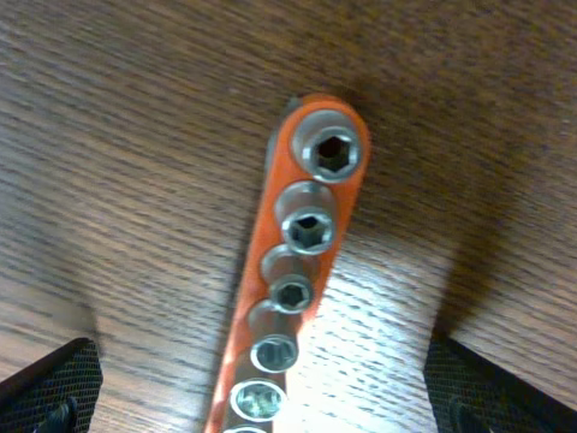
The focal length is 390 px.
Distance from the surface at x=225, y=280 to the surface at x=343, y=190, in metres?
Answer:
0.037 metres
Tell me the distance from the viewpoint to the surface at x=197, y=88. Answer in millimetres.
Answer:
76 millimetres
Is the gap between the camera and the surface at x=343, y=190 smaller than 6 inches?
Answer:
yes
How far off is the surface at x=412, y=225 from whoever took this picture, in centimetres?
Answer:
8.8 centimetres
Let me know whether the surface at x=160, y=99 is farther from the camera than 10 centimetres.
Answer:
no
